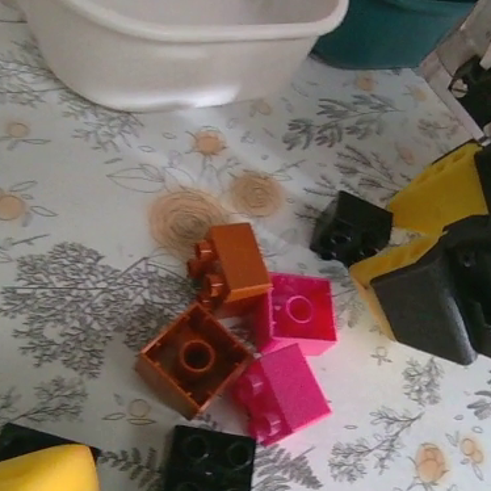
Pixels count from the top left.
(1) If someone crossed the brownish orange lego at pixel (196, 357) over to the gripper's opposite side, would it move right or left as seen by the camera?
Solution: Right
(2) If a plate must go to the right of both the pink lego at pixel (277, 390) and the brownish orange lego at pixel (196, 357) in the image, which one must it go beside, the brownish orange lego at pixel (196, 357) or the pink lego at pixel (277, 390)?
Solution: The pink lego
